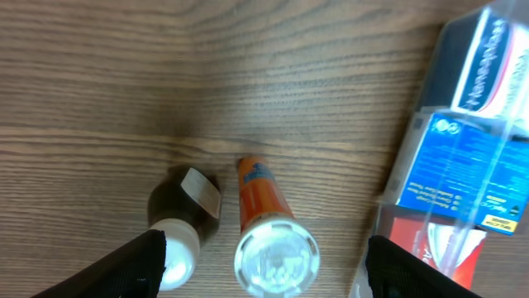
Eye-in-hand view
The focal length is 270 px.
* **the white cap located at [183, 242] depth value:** 12.9 cm
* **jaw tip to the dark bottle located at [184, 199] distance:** 8.6 cm
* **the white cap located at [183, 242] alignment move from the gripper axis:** 3.9 cm left / 2.5 cm down
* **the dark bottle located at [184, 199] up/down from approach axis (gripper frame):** 2.9 cm down
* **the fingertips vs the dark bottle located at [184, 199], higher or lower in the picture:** lower
